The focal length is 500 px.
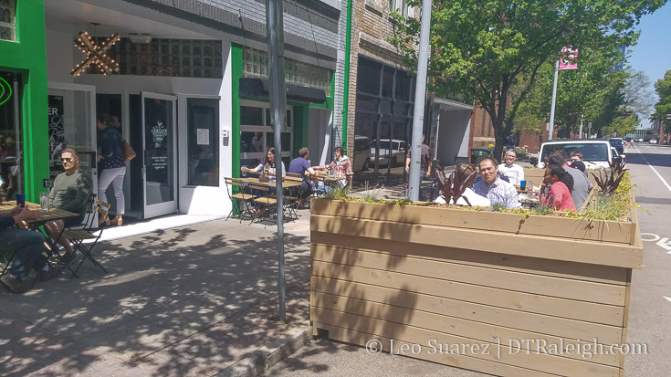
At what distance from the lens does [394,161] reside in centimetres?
1648

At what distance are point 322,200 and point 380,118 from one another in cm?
1096

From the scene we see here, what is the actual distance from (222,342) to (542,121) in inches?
1286

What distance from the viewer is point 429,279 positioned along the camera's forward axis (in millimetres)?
3998

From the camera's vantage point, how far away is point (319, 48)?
11.7m

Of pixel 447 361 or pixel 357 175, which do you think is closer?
pixel 447 361

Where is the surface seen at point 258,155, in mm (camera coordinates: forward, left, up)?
(10891, 1675, 718)

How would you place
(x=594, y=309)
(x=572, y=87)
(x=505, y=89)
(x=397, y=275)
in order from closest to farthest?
(x=594, y=309) < (x=397, y=275) < (x=505, y=89) < (x=572, y=87)

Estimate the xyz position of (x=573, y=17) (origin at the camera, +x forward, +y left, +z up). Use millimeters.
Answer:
(11656, -5569, 3990)

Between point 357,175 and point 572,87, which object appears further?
point 572,87

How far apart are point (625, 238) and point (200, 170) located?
7804 millimetres

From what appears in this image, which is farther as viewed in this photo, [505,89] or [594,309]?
[505,89]

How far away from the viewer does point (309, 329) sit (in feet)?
15.2

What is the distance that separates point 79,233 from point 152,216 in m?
3.34

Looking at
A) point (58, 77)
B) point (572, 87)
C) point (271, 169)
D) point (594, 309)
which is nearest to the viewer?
point (594, 309)

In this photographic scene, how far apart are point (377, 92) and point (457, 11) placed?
3474mm

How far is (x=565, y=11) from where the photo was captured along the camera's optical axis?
11.8m

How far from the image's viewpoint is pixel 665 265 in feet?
24.9

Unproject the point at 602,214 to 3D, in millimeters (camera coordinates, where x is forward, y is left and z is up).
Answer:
(3424, -1836, -182)

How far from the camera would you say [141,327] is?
446cm

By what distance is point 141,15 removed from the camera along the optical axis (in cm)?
748

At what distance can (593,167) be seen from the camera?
13.4 m

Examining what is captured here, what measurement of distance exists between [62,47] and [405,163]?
36.6ft
